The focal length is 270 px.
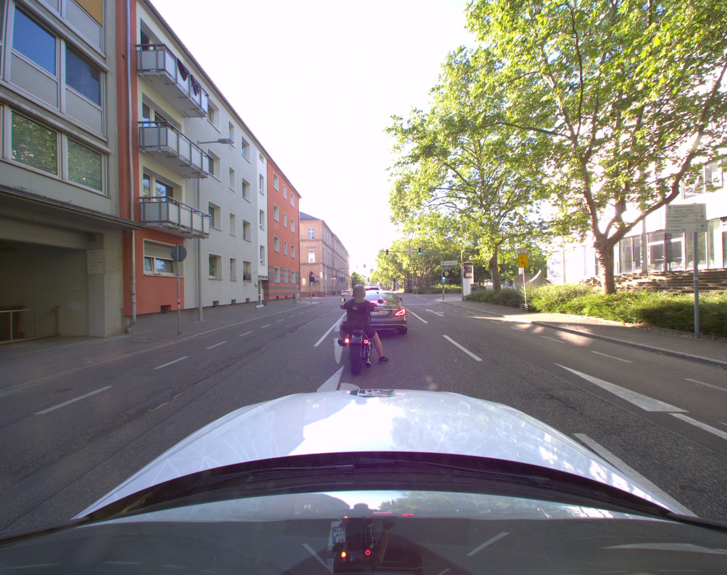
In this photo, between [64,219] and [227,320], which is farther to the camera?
[227,320]

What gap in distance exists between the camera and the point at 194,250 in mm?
13084

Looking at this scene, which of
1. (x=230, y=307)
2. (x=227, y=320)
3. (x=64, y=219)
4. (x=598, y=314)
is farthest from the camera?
(x=230, y=307)

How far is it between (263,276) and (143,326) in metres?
11.3

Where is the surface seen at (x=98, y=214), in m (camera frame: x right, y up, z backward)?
(-7.66, 2.00, -7.70)

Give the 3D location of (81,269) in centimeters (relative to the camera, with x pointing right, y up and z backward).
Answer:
(-956, 53, -906)

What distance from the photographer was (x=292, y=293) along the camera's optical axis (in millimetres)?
28722

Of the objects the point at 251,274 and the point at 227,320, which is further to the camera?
the point at 251,274

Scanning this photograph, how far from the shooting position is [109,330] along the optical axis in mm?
8981

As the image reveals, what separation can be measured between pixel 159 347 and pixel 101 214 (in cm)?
409

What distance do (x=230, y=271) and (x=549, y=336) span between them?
16498 mm

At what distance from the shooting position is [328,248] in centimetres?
5584

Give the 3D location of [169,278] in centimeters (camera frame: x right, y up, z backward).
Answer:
(-836, 32, -1145)

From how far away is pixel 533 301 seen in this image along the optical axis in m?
14.5

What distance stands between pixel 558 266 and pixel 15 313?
1623 inches

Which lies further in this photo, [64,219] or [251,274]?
[251,274]

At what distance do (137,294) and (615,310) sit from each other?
682 inches

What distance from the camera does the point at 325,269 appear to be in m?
51.5

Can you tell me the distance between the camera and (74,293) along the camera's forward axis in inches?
357

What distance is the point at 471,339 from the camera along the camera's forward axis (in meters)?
7.90

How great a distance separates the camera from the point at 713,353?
227 inches

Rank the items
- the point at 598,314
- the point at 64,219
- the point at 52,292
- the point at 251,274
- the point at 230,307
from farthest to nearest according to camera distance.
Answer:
the point at 251,274, the point at 230,307, the point at 598,314, the point at 52,292, the point at 64,219

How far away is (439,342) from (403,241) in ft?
154
